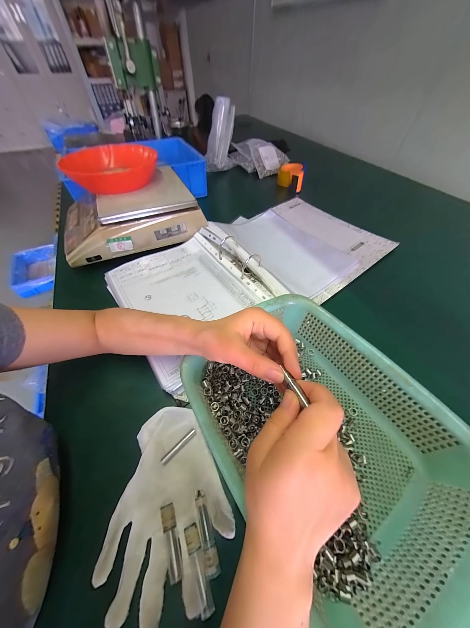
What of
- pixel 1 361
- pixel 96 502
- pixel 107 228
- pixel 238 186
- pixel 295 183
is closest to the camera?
pixel 1 361

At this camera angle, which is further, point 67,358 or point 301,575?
point 67,358

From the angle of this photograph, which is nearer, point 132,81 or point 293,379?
point 293,379

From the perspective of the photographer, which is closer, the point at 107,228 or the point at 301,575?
the point at 301,575

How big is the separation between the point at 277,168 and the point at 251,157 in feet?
0.36

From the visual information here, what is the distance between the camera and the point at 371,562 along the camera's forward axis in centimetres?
19.4

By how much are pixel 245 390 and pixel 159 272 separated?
0.30 m

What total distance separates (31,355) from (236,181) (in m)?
0.89

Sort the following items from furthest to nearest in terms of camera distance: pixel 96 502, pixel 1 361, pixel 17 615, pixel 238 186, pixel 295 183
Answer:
pixel 238 186 > pixel 295 183 > pixel 96 502 > pixel 1 361 > pixel 17 615

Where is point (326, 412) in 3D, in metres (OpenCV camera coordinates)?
(0.064, 0.068, 0.141)

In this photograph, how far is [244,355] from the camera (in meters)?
0.19

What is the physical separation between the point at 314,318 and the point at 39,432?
1.167 feet

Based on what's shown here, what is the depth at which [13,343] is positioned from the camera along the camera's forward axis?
0.21 meters

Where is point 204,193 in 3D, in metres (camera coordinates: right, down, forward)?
(-0.106, -0.413, 0.697)

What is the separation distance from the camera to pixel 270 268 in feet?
1.43

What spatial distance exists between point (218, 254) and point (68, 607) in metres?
0.51

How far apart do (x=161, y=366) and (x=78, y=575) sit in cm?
21.3

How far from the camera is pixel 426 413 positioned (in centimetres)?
22.4

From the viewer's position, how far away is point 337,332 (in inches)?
11.33

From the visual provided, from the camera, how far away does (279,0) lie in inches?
44.13

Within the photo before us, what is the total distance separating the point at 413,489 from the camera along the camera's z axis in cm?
22.5

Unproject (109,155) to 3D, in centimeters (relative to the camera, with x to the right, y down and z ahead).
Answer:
(-31.4, -39.7, 51.1)

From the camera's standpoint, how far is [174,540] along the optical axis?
0.21m
